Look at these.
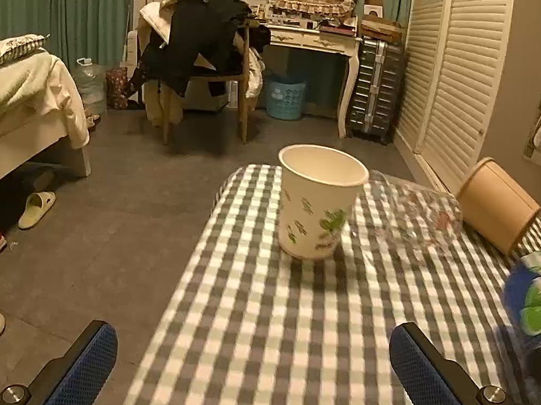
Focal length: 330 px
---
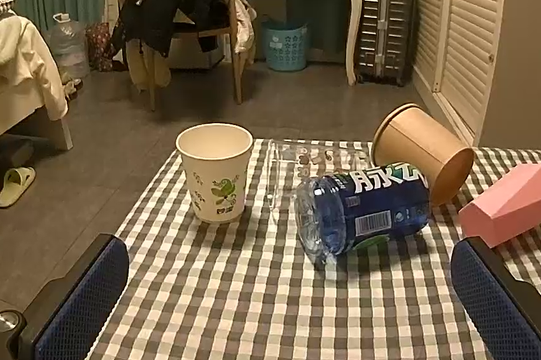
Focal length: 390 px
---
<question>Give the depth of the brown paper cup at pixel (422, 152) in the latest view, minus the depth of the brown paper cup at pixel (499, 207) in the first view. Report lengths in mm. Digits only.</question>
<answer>109</answer>
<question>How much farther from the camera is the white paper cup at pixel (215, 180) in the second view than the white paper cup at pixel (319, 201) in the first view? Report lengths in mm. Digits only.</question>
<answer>105</answer>
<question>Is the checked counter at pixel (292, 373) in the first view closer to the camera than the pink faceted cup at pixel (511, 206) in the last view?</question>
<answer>yes</answer>
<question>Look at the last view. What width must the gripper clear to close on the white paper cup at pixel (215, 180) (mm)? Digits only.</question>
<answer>58</answer>
